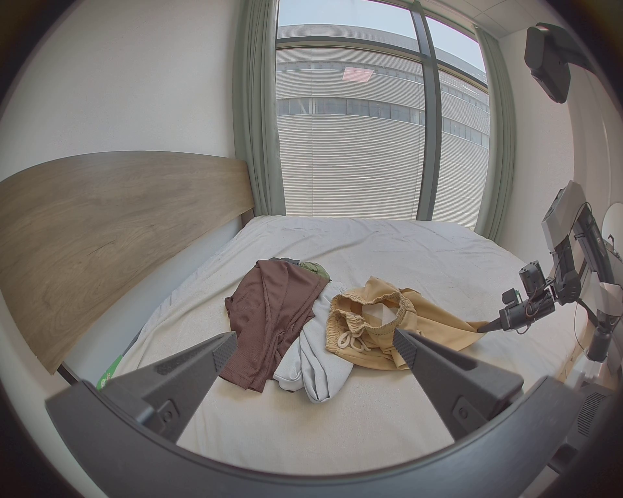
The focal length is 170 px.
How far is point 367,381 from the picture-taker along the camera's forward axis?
0.266m

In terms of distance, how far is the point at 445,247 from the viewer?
0.819m

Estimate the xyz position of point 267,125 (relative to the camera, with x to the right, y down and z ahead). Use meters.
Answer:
(-0.328, -0.920, 1.055)

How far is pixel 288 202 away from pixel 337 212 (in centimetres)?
44.5

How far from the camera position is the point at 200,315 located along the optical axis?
1.302ft

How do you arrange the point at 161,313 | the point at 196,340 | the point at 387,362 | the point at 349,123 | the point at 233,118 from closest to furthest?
the point at 387,362 → the point at 196,340 → the point at 161,313 → the point at 233,118 → the point at 349,123

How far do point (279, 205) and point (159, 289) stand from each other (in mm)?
1086

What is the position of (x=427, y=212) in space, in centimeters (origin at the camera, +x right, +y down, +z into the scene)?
(110.5, -34.8, 138.4)

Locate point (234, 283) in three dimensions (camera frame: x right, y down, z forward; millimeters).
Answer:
(-262, 119, 539)

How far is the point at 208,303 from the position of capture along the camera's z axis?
1.464ft

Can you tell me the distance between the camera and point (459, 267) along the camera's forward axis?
61.9 centimetres

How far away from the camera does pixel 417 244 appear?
2.831 ft

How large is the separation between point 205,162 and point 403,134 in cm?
158.4

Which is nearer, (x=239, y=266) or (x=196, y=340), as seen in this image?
(x=196, y=340)

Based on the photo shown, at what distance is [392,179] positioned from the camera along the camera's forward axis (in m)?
1.384

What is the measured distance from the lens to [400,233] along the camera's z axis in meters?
1.024

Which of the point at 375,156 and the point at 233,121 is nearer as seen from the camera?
the point at 233,121

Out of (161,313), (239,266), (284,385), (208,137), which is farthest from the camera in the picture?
(208,137)

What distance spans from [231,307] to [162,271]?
13.84 inches

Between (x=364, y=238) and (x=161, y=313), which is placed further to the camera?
(x=364, y=238)

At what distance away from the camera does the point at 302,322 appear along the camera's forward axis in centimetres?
37.2

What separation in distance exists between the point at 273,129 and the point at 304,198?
2.030ft

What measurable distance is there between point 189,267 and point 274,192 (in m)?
0.897
